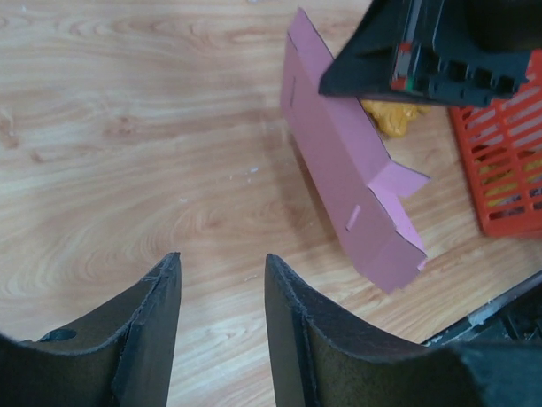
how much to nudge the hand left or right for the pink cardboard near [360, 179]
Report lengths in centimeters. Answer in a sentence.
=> That's 8.3 cm right.
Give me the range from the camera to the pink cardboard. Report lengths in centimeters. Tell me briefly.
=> 23.1 cm or so.
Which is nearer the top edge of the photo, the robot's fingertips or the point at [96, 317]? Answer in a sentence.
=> The robot's fingertips are closer to the top edge than the point at [96, 317].
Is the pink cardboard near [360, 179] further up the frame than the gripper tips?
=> Yes.
